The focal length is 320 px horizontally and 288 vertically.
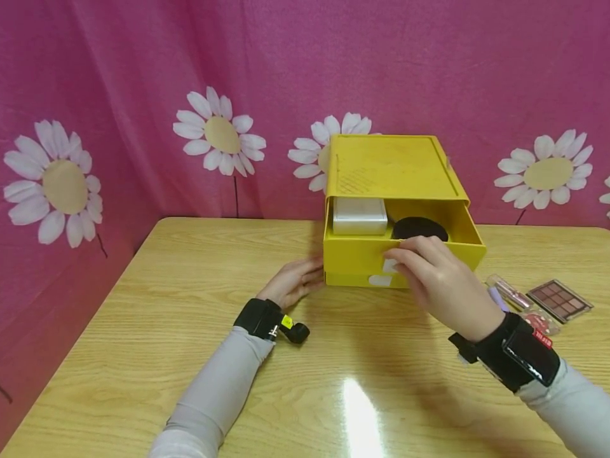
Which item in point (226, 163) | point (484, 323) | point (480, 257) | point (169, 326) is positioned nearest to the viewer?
point (484, 323)

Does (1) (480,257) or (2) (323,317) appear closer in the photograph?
(1) (480,257)

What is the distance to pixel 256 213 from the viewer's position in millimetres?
723

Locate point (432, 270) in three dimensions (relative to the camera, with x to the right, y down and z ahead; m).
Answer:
(0.123, 0.044, 0.305)

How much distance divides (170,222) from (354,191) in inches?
18.43

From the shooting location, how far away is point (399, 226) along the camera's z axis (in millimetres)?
541

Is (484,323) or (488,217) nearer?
(484,323)

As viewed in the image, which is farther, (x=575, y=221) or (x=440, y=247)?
(x=575, y=221)

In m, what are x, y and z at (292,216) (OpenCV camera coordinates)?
(-0.028, -0.033, 0.733)

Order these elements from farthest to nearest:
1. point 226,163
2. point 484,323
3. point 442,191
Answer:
point 226,163 > point 442,191 > point 484,323

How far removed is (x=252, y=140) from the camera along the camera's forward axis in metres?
0.577

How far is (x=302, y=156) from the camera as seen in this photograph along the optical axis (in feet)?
1.966

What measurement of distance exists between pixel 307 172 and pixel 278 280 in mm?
254

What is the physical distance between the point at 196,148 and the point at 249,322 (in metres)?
0.384

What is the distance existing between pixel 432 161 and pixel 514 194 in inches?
11.07

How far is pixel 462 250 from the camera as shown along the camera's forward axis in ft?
1.148

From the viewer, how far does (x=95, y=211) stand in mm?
507

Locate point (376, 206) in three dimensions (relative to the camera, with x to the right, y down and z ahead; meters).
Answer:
(0.103, -0.035, 0.453)

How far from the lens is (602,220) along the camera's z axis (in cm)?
65.5

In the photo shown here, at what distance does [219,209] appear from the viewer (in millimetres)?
733

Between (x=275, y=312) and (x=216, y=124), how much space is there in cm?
39.5

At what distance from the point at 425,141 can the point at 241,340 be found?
45.0cm

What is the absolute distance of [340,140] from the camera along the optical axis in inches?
21.53
